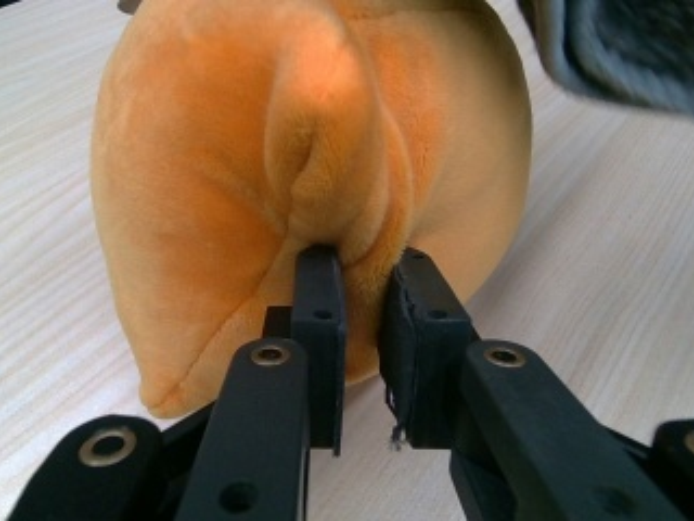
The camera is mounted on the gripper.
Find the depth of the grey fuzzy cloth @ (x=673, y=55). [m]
Depth: 0.090 metres.
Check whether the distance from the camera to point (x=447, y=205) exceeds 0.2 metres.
No.
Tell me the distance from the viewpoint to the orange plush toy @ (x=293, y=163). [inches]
3.4 inches.
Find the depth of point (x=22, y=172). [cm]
About 22.6 centimetres from the camera.
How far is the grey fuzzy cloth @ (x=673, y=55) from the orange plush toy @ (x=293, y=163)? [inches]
2.9 inches or so.
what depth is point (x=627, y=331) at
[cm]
Maybe 17.7 centimetres.
